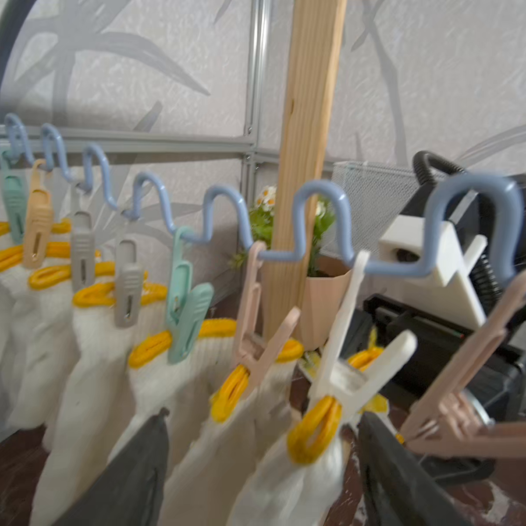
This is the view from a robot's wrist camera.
(1) 10 cm forward along the gripper axis — would that still leave it short of the pink clip @ 256,355? Return JSON.
Solution: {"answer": false}
(2) the 3d offset from hand to the grey clip @ 128,269 in hand frame
[cm] Return JSON. Positive means right and down and forward.
Solution: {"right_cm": -8.3, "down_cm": -0.2, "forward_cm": 9.8}
(3) Give the horizontal offset in the image from the fingertips to the pink clip @ 256,355. [cm] Return JSON. Count right as positive.
Solution: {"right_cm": -0.3}
